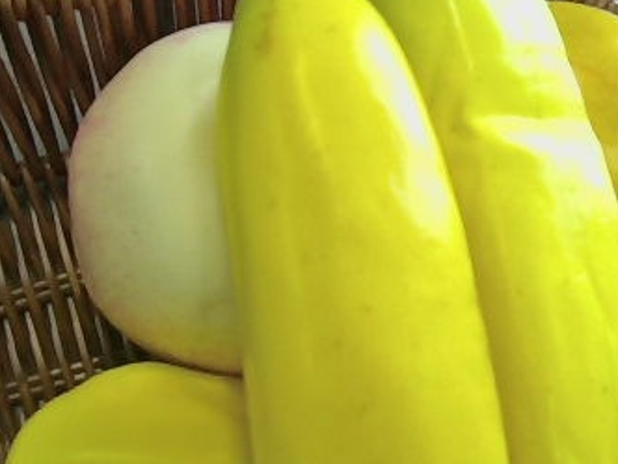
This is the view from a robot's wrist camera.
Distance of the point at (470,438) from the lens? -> 135 millimeters
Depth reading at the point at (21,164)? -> 230 millimeters
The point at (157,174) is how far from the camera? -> 171 millimeters
